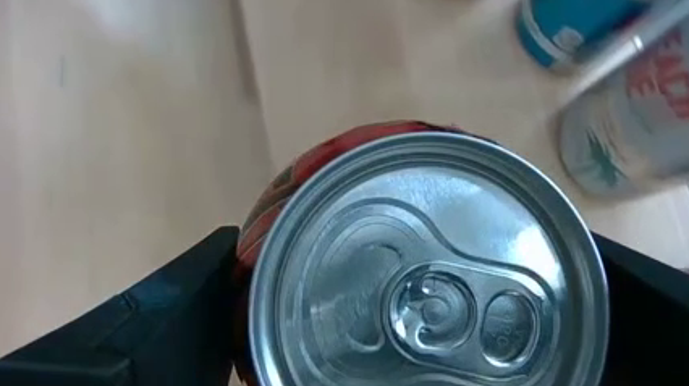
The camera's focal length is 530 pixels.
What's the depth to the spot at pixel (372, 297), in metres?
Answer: It's roughly 0.079 metres from the lens.
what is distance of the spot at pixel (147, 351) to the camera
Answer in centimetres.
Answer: The depth is 6.5 centimetres.
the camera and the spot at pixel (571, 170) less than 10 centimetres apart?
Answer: no
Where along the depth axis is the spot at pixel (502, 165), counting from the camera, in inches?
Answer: Roughly 3.3 inches from the viewpoint.
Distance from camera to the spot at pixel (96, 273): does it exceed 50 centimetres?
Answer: no
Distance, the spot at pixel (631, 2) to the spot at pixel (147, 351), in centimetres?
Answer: I get 20.6 centimetres.
